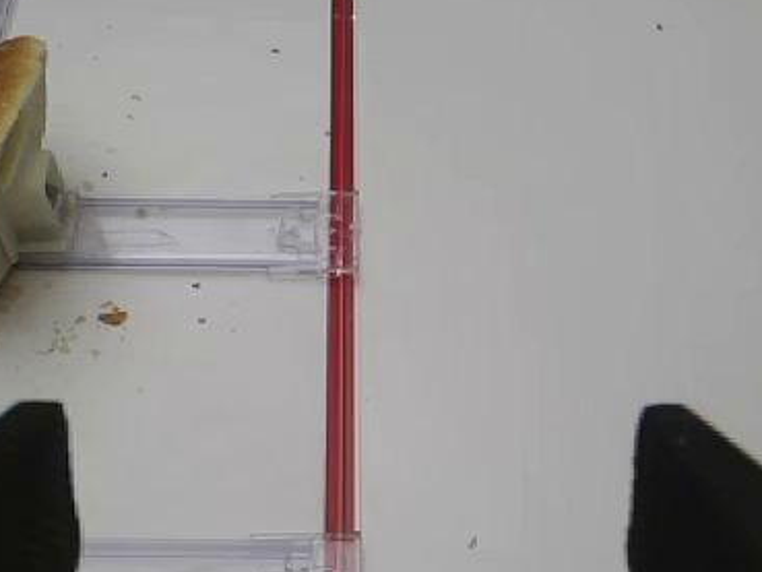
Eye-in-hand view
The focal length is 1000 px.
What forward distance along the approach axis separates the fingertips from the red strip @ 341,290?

approx. 256 millimetres

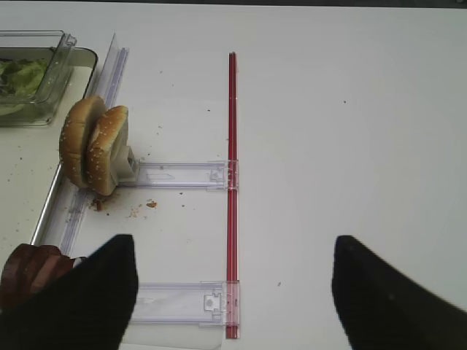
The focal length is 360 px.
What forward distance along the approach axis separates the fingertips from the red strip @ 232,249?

approx. 202 millimetres

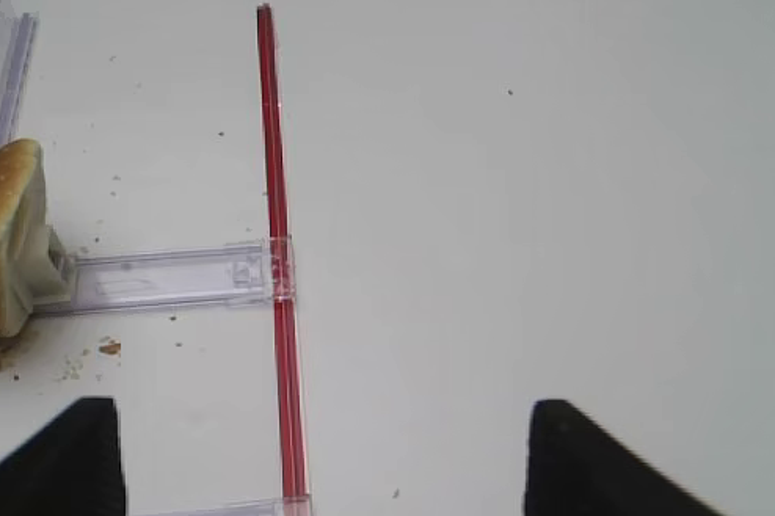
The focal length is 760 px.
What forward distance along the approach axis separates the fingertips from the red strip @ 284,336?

approx. 244 millimetres

